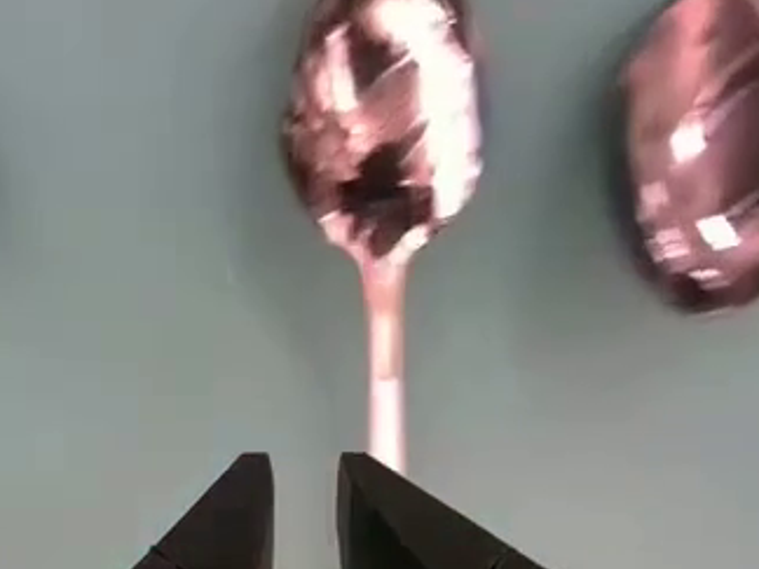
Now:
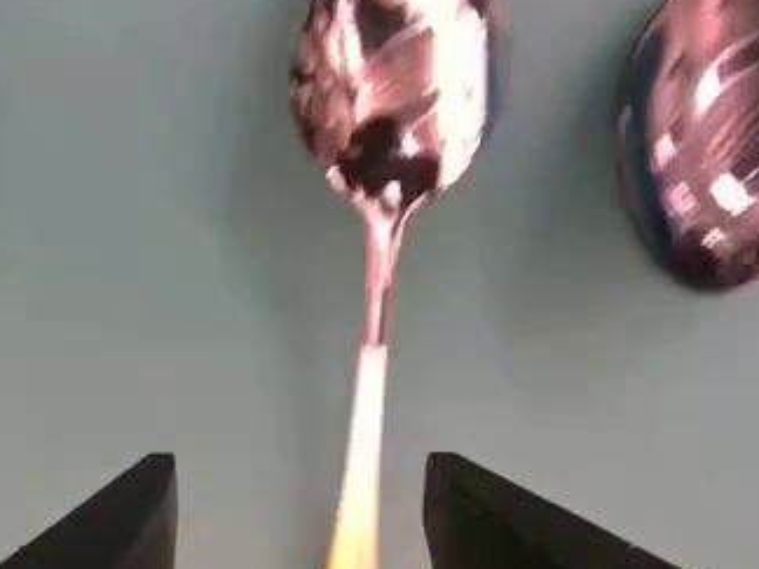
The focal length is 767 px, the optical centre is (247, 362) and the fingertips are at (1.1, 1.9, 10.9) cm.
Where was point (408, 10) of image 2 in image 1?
[394, 44]
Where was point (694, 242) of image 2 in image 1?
[683, 278]
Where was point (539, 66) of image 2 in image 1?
[536, 81]
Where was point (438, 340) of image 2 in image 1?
[451, 359]
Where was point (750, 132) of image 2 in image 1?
[736, 166]
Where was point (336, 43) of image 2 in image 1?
[325, 83]
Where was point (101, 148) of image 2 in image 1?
[119, 210]
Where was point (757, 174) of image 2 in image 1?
[745, 208]
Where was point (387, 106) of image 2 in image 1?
[382, 140]
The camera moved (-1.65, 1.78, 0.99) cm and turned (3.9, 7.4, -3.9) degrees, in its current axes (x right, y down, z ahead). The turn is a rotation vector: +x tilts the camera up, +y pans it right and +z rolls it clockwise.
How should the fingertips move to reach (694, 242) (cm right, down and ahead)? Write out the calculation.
In image 1: (683, 278)
Lens distortion: small
Without the rotation = (683, 278) rotated by (-3.9, -7.4, 3.9) degrees = (562, 359)
Parallax in x = 562 − 694 = -132 px
Pixels from centre = 562 − 247 = 315 px
Depth = (focal length × move right − pixels from centre × move ahead) / parallax = (767 × (-1.65) − 315 × 0.99) / (-132) = (-1265.55 − 311.85) / (-132) = -1577.4 / (-132) = 12.0 cm
Right of the camera = (x − centre x) × depth / focal length = (694 − 247) × 12.0 / 767 = 7.0 cm
Down from the camera = (y − centre y) × depth / focal length = (242 − 362) × 12.0 / 767 = -1.9 cm
Offset = (right, down, depth) − fingertips = (7.0, -1.9, 12.0) − (1.1, 1.9, 10.9) = (5.9, -3.8, 1.1) cm
If I closed now, would that point be between the fingertips? no
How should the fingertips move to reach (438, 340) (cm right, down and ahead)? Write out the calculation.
In image 1: (451, 359)
Lens distortion: small
Without the rotation = (451, 359) rotated by (-3.9, -7.4, 3.9) degrees = (346, 421)
Parallax in x = 346 − 438 = -92 px
Pixels from centre = 346 − 247 = 99 px
Depth = (focal length × move right − pixels from centre × move ahead) / parallax = (767 × (-1.65) − 99 × 0.99) / (-92) = (-1265.55 − 98.01) / (-92) = -1363.56 / (-92) = 14.8 cm
Right of the camera = (x − centre x) × depth / focal length = (438 − 247) × 14.8 / 767 = 3.7 cm
Down from the camera = (y − centre y) × depth / focal length = (340 − 362) × 14.8 / 767 = -0.4 cm
Offset = (right, down, depth) − fingertips = (3.7, -0.4, 14.8) − (1.1, 1.9, 10.9) = (2.6, -2.3, 3.9) cm
If I closed now, would that point be between the fingertips? no
